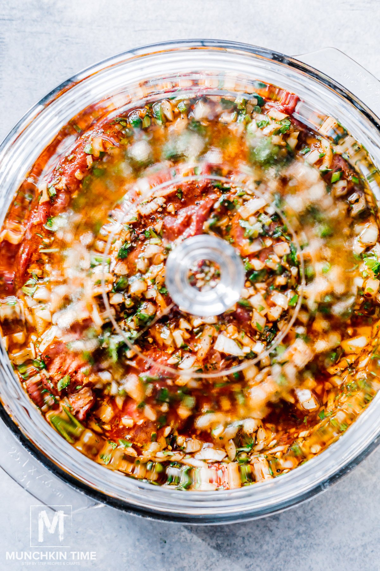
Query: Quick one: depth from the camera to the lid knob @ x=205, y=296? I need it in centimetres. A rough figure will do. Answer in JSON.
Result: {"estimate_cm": 31}
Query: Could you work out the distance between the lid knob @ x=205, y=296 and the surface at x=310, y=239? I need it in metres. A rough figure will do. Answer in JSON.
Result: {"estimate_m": 0.06}
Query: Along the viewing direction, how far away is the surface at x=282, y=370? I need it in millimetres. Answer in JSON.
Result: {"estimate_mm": 299}
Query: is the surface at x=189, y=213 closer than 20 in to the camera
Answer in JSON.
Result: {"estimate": true}
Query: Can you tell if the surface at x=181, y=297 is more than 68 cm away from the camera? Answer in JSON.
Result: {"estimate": false}
